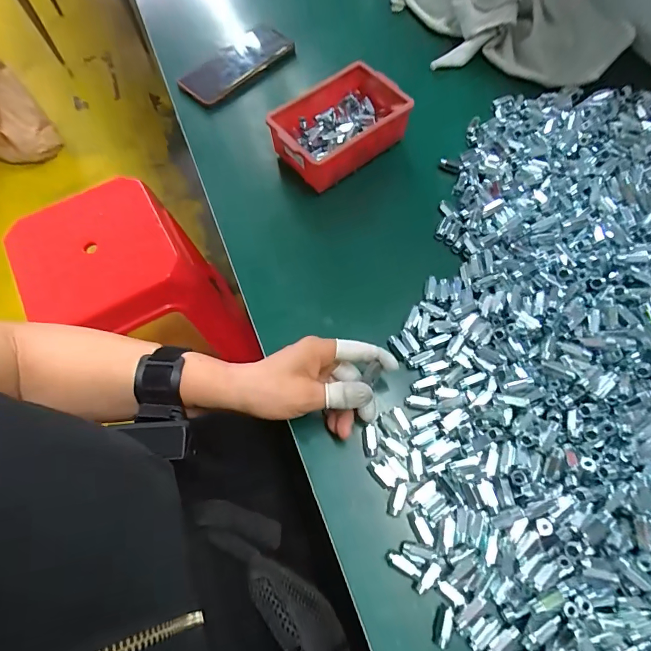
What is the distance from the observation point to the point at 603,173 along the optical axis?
414 mm

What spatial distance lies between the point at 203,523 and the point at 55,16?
2.802 metres

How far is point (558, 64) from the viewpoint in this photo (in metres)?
0.561

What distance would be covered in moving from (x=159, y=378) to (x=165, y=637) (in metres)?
0.203

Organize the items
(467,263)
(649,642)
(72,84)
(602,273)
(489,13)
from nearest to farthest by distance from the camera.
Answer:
(649,642) < (602,273) < (467,263) < (489,13) < (72,84)

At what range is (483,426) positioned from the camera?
1.146 feet

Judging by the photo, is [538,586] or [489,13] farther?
[489,13]

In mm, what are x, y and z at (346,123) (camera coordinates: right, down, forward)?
(26, -247, 494)

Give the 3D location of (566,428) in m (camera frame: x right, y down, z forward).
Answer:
(0.201, 0.086, 0.336)

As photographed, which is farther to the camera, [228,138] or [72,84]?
[72,84]

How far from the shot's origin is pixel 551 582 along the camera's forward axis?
30.0cm

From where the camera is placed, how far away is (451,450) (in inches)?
13.49

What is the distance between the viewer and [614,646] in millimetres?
290

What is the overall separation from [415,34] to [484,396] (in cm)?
60.9

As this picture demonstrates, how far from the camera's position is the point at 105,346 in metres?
0.326

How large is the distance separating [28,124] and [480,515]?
202.6 centimetres

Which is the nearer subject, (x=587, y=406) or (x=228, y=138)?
(x=587, y=406)

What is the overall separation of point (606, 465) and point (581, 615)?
109mm

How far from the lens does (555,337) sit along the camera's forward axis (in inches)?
14.56

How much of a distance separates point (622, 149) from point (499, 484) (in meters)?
0.369

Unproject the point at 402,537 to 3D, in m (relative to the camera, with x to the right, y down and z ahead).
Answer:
(0.063, 0.175, 0.332)

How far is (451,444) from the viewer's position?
34.6 cm

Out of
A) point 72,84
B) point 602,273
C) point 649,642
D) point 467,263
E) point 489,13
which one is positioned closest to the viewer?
point 649,642
